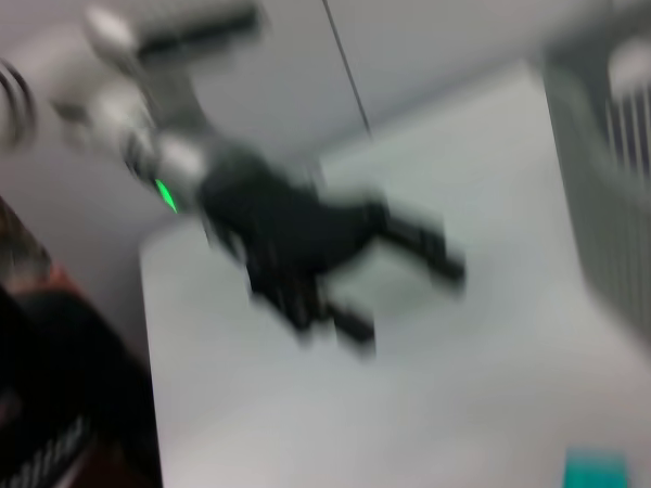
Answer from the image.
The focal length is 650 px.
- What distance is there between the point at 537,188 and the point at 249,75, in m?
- ~0.342 m
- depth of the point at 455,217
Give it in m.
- ~0.583 m
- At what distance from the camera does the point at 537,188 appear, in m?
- ~0.574 m
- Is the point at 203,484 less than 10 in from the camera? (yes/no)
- No
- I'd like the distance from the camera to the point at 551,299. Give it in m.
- ~0.471 m
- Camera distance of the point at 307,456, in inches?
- ~17.6 in
